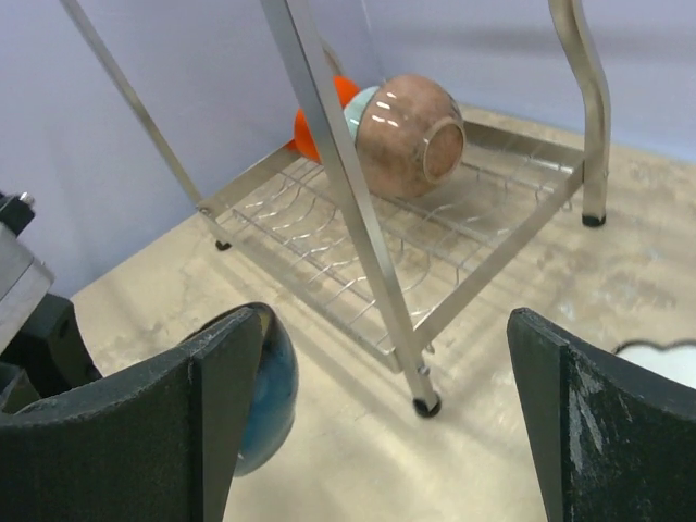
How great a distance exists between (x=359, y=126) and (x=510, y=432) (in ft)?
1.022

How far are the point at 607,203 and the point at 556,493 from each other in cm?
45.4

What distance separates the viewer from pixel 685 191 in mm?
454

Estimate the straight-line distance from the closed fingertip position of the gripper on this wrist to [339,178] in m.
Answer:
0.103

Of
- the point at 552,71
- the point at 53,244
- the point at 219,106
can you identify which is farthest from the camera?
the point at 219,106

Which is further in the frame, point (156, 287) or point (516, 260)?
point (156, 287)

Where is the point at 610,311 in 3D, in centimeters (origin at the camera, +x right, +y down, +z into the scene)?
(22.9, 4.4, 39.1)

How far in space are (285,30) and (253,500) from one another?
1.141 ft

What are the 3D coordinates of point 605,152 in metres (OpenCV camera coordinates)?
(0.230, -0.097, 0.402)

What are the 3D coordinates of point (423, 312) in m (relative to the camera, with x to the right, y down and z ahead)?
(0.075, 0.051, 0.460)

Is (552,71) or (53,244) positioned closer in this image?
(552,71)

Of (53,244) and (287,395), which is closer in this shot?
(287,395)

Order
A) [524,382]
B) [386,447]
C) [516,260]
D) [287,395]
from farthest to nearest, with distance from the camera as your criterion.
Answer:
[516,260]
[386,447]
[287,395]
[524,382]

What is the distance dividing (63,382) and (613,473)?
208 millimetres

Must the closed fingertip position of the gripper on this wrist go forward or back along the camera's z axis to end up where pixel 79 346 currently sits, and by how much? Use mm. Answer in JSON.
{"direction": "forward", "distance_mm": 65}

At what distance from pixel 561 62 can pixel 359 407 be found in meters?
0.481

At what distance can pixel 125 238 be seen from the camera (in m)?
0.741

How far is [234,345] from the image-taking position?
0.416ft

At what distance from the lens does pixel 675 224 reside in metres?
0.431

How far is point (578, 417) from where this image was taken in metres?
0.092

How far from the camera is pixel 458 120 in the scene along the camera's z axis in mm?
467

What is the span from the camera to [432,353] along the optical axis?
16.66 inches

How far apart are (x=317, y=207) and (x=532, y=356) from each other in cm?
54.7

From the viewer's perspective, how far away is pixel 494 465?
33.7 cm

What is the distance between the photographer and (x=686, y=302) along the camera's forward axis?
1.220 ft

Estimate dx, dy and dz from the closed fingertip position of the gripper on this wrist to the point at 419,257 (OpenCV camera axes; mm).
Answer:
(68, -22, 371)

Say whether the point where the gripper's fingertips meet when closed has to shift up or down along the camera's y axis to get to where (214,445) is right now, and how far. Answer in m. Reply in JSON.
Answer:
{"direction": "down", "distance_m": 0.026}
